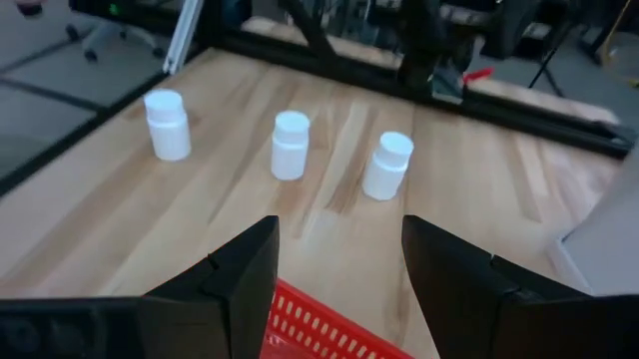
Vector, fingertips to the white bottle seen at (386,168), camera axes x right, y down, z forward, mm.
[61, -29, 230]

